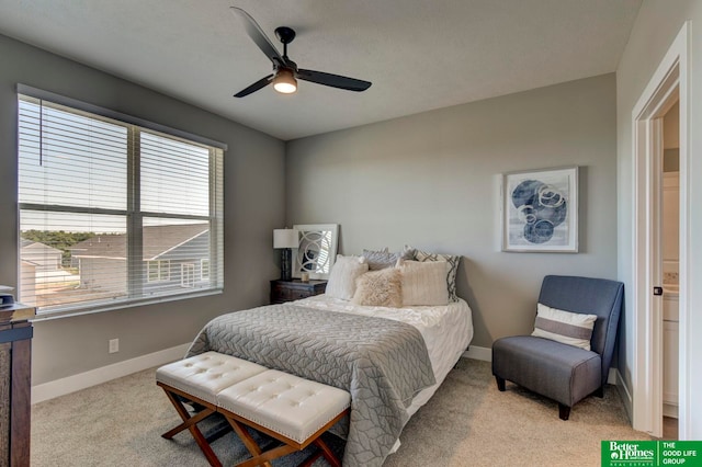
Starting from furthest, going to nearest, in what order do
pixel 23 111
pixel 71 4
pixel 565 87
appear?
pixel 565 87, pixel 23 111, pixel 71 4

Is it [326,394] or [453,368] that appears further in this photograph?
[453,368]

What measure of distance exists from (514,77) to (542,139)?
2.17 feet

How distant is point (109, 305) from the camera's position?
2979 mm

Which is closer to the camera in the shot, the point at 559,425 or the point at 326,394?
the point at 326,394

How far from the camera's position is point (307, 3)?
6.79 ft

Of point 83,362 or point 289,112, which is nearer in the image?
point 83,362

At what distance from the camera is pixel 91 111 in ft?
9.27

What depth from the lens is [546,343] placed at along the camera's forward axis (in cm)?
262

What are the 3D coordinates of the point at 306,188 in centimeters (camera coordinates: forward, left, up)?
(473, 63, 65)

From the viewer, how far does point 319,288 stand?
411 cm

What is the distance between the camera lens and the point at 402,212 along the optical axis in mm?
3963

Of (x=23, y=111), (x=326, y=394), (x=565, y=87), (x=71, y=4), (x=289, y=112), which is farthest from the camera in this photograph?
(x=289, y=112)

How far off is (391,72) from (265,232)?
104 inches

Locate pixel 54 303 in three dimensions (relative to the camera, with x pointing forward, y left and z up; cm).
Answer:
(266, 238, -56)

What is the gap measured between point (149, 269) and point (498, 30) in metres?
3.65

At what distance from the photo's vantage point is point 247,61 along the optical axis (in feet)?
8.99

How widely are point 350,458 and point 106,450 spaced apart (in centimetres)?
151

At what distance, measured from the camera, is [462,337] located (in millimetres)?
3121

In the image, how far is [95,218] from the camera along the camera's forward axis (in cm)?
290

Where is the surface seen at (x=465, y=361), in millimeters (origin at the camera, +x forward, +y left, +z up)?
(3453, -1193, -1330)

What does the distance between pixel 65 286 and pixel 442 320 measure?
10.2 feet

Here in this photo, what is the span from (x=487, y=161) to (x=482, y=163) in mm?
56
